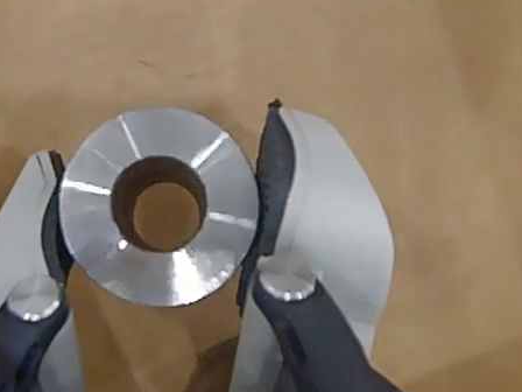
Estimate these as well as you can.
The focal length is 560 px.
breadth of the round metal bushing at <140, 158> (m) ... 0.038
